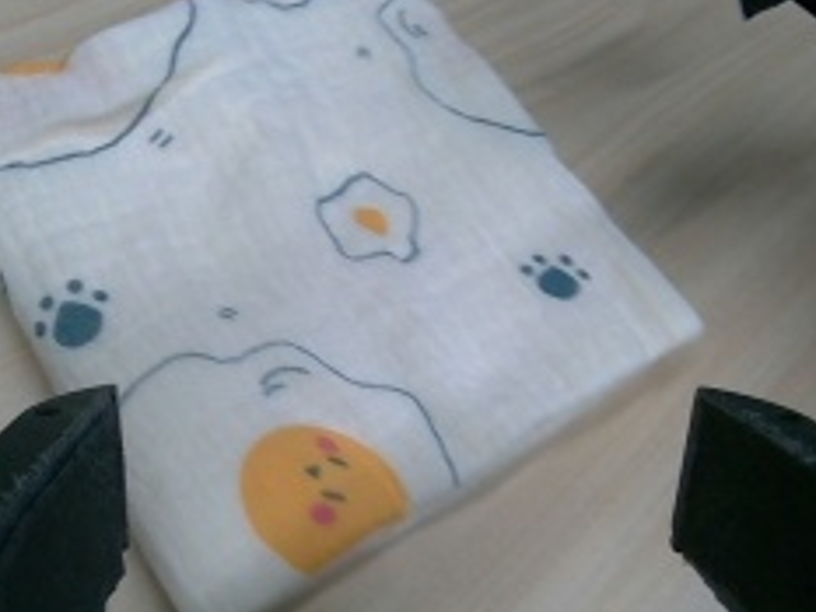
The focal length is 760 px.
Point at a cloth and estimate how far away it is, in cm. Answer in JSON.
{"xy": [302, 246], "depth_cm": 18.5}
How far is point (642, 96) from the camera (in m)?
0.273
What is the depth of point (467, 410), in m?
0.175
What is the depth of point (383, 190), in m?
0.201
